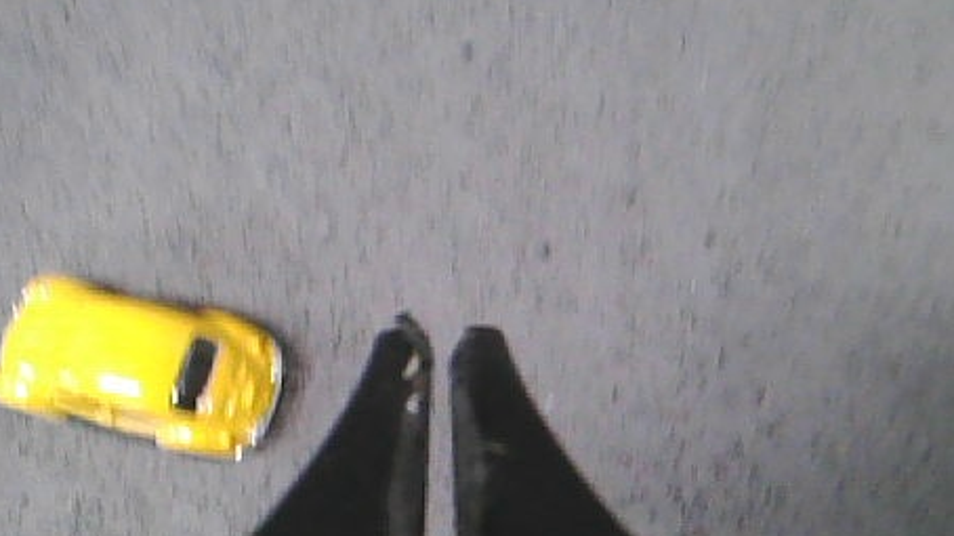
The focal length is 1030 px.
**Question:** Measure the yellow beetle for me, longest side. Use inches. Just the number.
**Answer:** 4

**Question:** What is the distance between the camera and the yellow beetle in inches? Just the number.
**Answer:** 14

**Question:** Does the width of the yellow beetle exceed 1 inch? (Y/N)
**Answer:** Y

